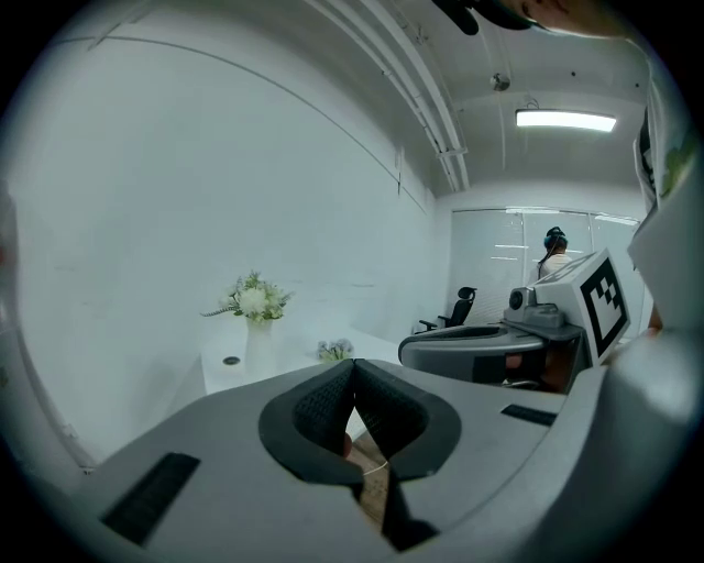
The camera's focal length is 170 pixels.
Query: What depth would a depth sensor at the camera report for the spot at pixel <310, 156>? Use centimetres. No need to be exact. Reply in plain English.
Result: The z-distance from the camera to the spot at pixel <310, 156> is 89 centimetres.
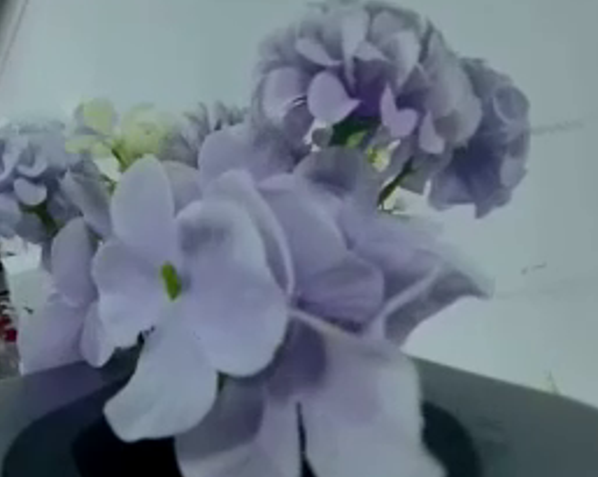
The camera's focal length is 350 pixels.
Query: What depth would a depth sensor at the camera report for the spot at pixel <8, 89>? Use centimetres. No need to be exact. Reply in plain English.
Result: The z-distance from the camera to the spot at pixel <8, 89> is 204 centimetres.
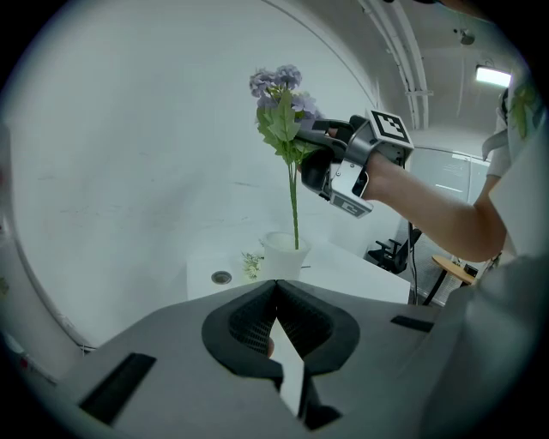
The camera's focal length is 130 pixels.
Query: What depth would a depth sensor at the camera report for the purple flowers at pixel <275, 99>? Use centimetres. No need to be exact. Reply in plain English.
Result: The z-distance from the camera to the purple flowers at pixel <275, 99> is 15 centimetres.
